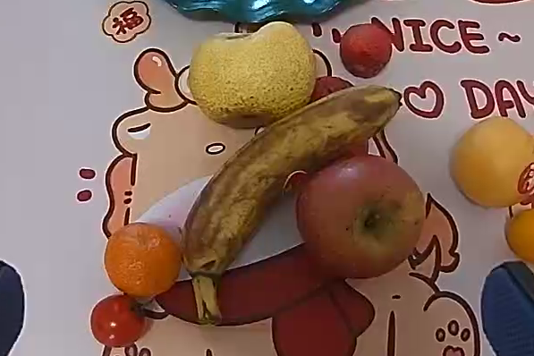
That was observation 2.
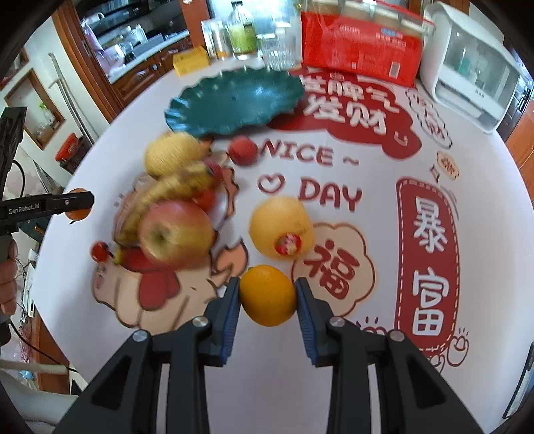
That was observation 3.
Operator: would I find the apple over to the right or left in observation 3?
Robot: left
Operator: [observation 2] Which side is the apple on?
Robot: right
